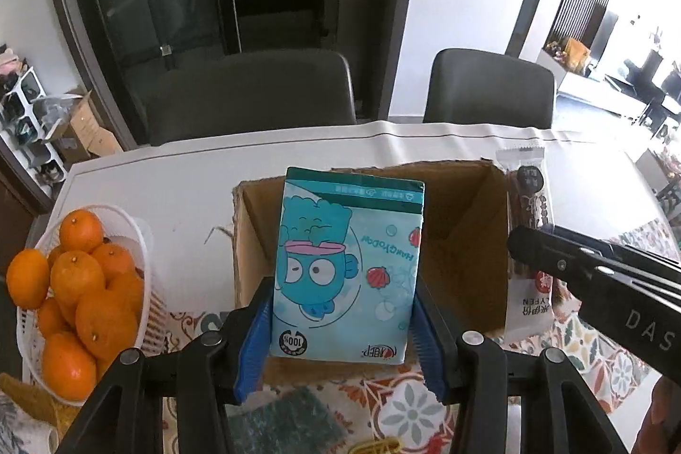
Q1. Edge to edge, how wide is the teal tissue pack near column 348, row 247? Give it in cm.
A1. Around 5.0 cm.

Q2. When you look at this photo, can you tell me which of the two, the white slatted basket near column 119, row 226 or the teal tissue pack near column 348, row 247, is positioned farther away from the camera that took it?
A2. The white slatted basket.

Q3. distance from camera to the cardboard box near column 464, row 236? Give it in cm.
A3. Around 31.8 cm.

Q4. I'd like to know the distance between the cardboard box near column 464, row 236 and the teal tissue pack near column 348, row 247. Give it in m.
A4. Around 0.260 m.

